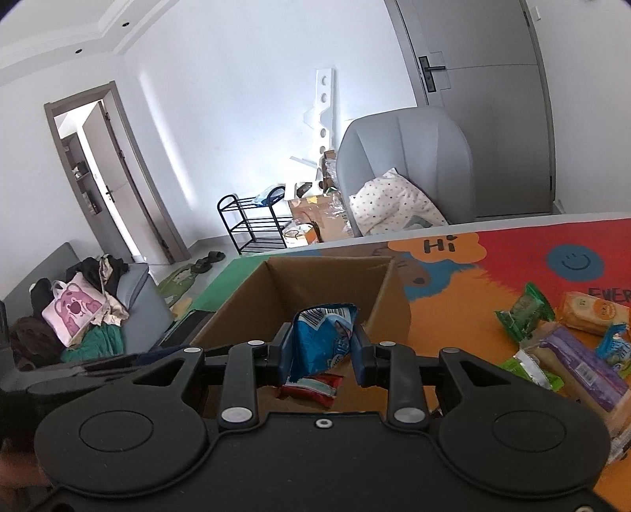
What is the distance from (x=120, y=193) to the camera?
2542 mm

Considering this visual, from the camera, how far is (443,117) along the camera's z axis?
83.7 cm

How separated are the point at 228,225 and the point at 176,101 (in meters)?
1.241

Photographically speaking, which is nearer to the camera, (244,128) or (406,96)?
(406,96)

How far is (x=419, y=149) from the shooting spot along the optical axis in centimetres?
92.8

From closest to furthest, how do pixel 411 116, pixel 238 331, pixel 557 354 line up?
pixel 557 354, pixel 238 331, pixel 411 116

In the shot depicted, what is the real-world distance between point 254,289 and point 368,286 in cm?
12.6

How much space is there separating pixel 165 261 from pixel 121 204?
32.79 inches

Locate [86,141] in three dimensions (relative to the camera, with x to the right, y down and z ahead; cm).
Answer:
(-268.7, -133.1, 230.8)

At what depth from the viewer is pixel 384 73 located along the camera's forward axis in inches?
59.52

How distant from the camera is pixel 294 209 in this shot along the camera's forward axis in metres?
1.898

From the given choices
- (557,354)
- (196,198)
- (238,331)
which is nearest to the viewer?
(557,354)

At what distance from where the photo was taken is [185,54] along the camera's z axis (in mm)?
1760

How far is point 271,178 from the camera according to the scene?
2188 millimetres

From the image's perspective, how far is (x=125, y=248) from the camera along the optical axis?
3.107m

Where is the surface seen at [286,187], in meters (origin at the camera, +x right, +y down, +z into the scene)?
(-0.253, -0.472, 1.874)

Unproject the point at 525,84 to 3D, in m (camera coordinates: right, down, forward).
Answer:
(1.200, -1.048, 1.220)

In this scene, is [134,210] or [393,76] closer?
[393,76]

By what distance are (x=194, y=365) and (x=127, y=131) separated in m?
3.025

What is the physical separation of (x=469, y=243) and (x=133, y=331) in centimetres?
169.8

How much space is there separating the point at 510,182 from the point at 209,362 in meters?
2.048

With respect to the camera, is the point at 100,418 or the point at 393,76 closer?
the point at 100,418

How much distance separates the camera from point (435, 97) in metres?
1.496
